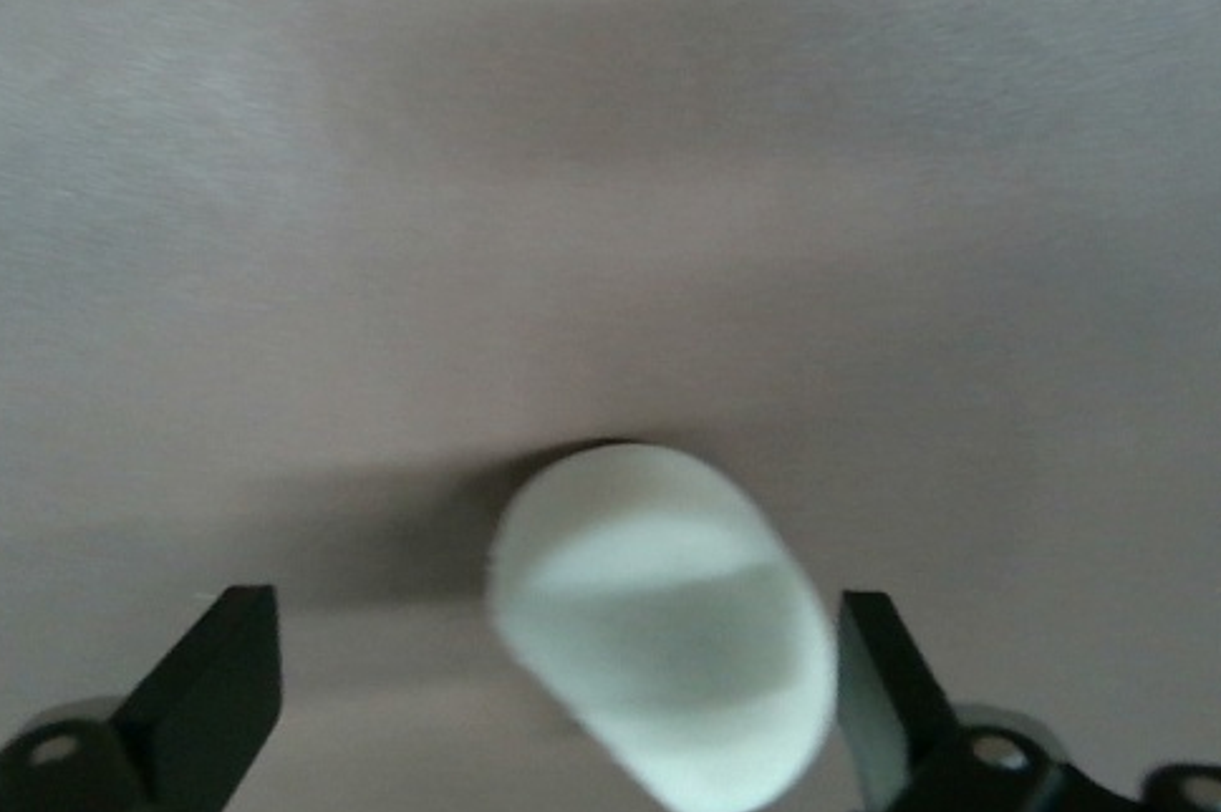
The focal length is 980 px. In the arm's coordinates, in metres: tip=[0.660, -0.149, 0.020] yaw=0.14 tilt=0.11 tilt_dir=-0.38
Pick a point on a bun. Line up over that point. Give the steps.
Bun: pixel (659, 661)
Spot straight below the gripper: (557, 650)
Gap right in the picture ≈ 0.016 m
Gap up in the picture ≈ 0.002 m
Picture right, in the arm's axes = (cos(yaw), sin(yaw)) = (cos(0.14), sin(0.14)) = (0.990, 0.140)
Picture up, in the arm's axes = (-sin(yaw), cos(yaw)) = (-0.140, 0.990)
Move = gap right × picture right + gap up × picture up = 0.016 × (0.990, 0.140) + 0.002 × (-0.140, 0.990) = (0.016, 0.004) m
New position = tip + move = (0.660, -0.149) + (0.016, 0.004) = (0.676, -0.145) m
Length of the move = √(0.016² + 0.004²) = 0.016 m
Lined up to begin with (within 0.02 m)? 0.016 < 0.02, so yes
